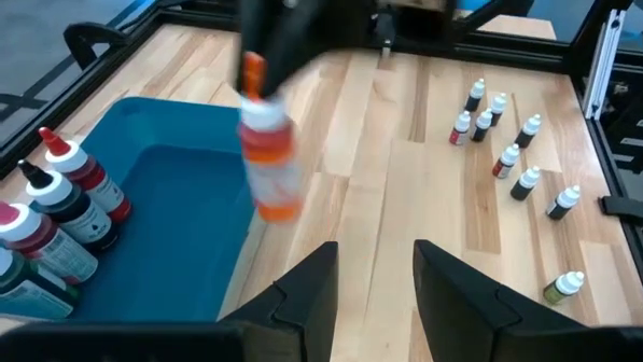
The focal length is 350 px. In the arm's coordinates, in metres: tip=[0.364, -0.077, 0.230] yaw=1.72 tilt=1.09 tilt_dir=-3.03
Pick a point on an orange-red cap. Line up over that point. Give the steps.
Orange-red cap: pixel (254, 63)
Spot straight below the gripper: below the picture
Gap right in the picture ≈ -0.061 m
Gap up in the picture ≈ 0.123 m
Picture right, in the arm's axes = (cos(yaw), sin(yaw)) = (cos(1.72), sin(1.72)) = (-0.149, 0.989)
Picture up, in the arm's axes = (-sin(yaw), cos(yaw)) = (-0.989, -0.149)
Move = gap right * picture right + gap up * picture up = -0.061 * (-0.149, 0.989) + 0.123 * (-0.989, -0.149) = (-0.113, -0.079) m
Goal = tip + move = (0.364, -0.077) + (-0.113, -0.079) = (0.251, -0.156) m
Distance to move = sqrt((-0.113)^2 + (-0.079)^2) = 0.138 m
Lined up before moving (within 0.02 m)? 0.138 >= 0.02, so no
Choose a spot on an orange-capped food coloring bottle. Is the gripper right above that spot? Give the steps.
Orange-capped food coloring bottle: pixel (266, 130)
Spot straight below the gripper: below the picture
Gap right in the picture ≈ -0.056 m
Gap up in the picture ≈ 0.106 m
Picture right, in the arm's axes = (cos(yaw), sin(yaw)) = (cos(1.72), sin(1.72)) = (-0.149, 0.989)
Picture up, in the arm's axes = (-sin(yaw), cos(yaw)) = (-0.989, -0.149)
Move = gap right * picture right + gap up * picture up = -0.056 * (-0.149, 0.989) + 0.106 * (-0.989, -0.149) = (-0.096, -0.071) m
Goal = tip + move = (0.364, -0.077) + (-0.096, -0.071) = (0.268, -0.148) m
Distance to move = sqrt((-0.096)^2 + (-0.071)^2) = 0.119 m
Lined up (within 0.02 m)? 0.119 >= 0.02, so no
